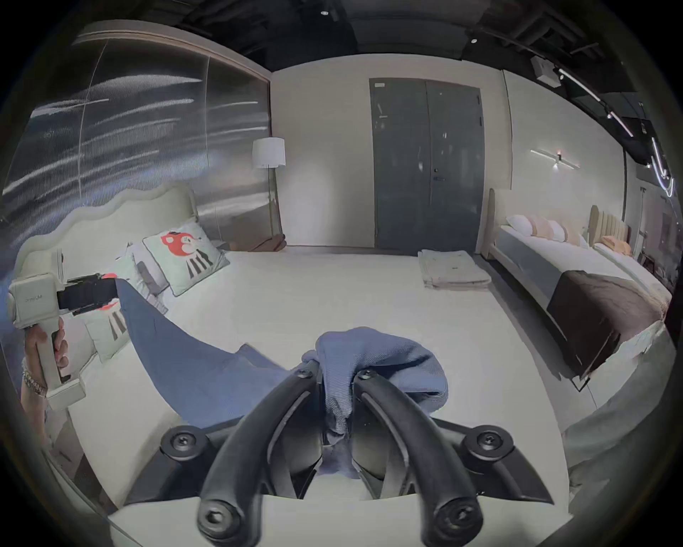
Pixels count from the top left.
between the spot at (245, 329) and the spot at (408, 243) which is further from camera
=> the spot at (408, 243)
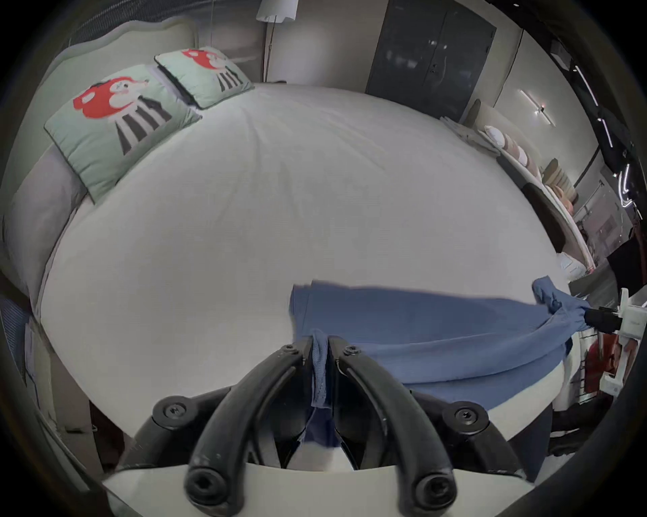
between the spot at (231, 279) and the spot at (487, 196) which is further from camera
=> the spot at (487, 196)
